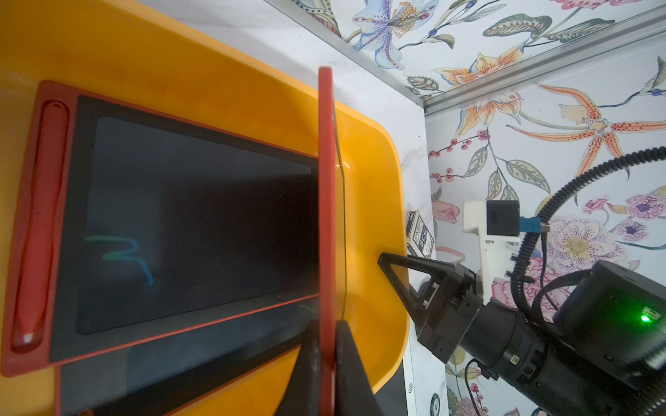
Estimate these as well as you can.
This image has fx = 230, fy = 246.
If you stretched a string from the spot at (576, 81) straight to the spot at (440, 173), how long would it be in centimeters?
27.7 cm

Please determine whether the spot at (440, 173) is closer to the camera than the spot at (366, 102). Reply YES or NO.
NO

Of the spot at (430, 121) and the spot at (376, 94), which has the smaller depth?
the spot at (376, 94)

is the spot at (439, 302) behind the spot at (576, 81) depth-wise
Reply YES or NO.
NO

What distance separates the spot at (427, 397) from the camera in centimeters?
43.5 cm

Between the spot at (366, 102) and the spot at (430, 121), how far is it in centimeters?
32.4 cm

